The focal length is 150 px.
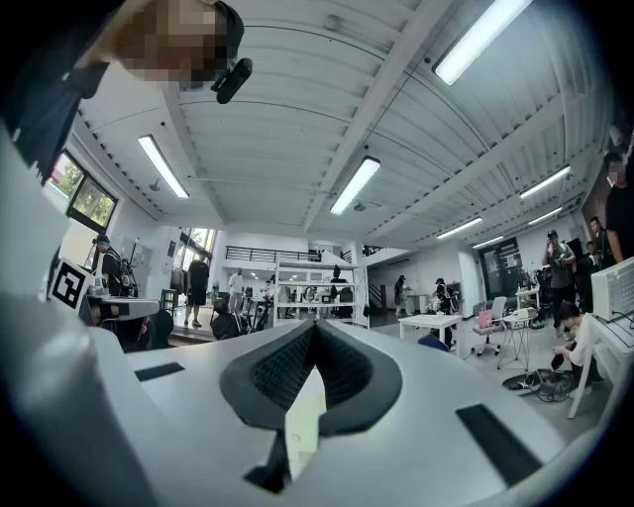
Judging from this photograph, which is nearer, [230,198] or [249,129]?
[249,129]

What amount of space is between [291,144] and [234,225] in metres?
2.578

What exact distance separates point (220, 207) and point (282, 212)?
132.4cm

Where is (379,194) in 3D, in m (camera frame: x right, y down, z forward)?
(1.109, -0.981, 2.498)

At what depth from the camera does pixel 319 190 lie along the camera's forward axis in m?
2.296

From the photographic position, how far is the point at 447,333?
211.4 cm

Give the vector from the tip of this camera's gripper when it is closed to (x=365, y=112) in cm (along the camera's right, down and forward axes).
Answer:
(45.5, -135.7, 99.5)

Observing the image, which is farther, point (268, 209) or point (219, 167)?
point (268, 209)

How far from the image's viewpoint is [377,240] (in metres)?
4.289

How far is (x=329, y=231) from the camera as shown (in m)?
3.932

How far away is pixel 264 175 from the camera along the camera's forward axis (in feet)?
6.802

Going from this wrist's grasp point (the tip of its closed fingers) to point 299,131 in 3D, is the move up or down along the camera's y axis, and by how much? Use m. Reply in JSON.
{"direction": "up", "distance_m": 1.363}

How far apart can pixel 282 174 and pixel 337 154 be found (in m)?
0.862

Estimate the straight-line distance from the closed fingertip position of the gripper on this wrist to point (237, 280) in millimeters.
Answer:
5585

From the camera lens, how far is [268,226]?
11.814ft

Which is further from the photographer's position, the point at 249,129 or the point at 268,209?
the point at 268,209

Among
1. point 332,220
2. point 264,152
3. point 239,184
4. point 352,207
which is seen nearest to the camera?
point 264,152

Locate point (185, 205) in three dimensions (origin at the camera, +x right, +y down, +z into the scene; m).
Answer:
(-2.904, -0.962, 2.606)

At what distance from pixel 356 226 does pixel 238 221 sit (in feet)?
9.684

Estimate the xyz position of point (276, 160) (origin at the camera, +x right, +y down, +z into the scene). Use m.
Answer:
(-0.552, -1.188, 1.816)

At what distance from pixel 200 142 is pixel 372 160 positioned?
207.2 centimetres

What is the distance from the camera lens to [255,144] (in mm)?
1526

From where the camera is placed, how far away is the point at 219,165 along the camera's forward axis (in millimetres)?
1768

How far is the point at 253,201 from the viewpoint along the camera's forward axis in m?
2.684

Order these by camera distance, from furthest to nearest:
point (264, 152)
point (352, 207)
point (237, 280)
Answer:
point (237, 280) > point (352, 207) > point (264, 152)

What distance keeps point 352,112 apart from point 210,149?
1.754 meters

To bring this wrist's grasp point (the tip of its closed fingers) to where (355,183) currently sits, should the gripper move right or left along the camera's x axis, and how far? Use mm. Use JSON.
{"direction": "right", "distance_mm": 465}
